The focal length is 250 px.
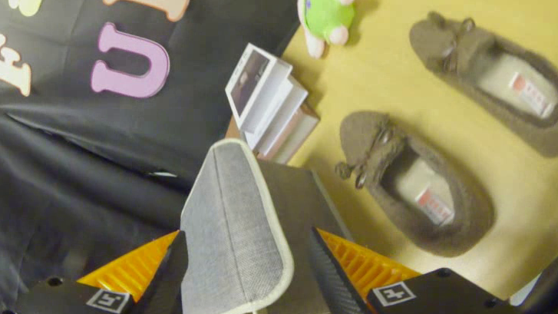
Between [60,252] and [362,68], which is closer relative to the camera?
[362,68]

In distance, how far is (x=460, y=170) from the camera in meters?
0.228

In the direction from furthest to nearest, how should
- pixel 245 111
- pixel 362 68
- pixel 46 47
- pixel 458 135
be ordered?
pixel 46 47 → pixel 245 111 → pixel 362 68 → pixel 458 135

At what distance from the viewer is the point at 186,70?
2.811ft

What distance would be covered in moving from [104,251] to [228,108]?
828 millimetres

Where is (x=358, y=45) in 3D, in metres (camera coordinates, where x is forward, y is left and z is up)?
(0.443, -0.166, 0.250)

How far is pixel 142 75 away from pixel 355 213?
3.051ft

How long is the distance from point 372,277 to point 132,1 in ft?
3.446

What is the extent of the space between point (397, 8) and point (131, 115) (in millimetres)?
1042

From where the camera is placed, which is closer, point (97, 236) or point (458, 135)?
point (458, 135)

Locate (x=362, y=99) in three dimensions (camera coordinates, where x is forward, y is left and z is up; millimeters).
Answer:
(405, -145, 109)

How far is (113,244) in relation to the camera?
0.760m

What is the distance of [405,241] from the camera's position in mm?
259

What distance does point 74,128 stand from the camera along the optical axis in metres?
0.903

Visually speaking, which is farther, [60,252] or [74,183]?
[74,183]

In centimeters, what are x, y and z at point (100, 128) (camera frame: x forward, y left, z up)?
(93.6, 80.7, 13.5)

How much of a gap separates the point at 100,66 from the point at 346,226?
105.5 cm

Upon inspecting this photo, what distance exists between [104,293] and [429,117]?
0.361 meters

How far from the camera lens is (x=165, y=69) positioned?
83.8 cm

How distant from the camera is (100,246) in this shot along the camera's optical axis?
71.5 cm

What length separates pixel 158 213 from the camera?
991 millimetres

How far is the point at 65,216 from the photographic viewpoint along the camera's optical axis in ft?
2.296

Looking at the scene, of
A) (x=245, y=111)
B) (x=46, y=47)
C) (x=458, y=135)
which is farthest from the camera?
(x=46, y=47)
